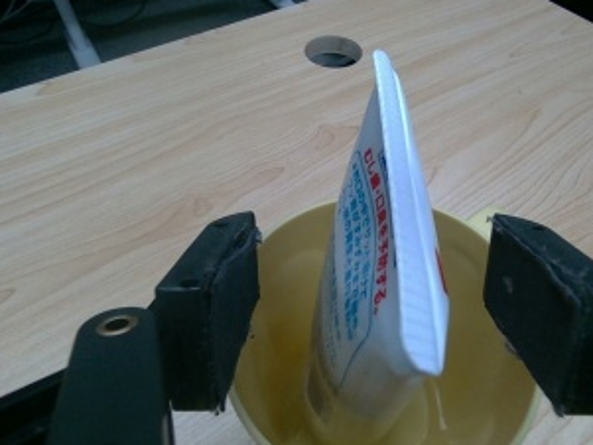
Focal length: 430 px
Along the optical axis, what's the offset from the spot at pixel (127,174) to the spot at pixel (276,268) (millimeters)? Roughly -139 mm.
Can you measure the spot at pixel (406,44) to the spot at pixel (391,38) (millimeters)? Roughly 16 mm.
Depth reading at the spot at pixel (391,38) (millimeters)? Roughly 378 mm.
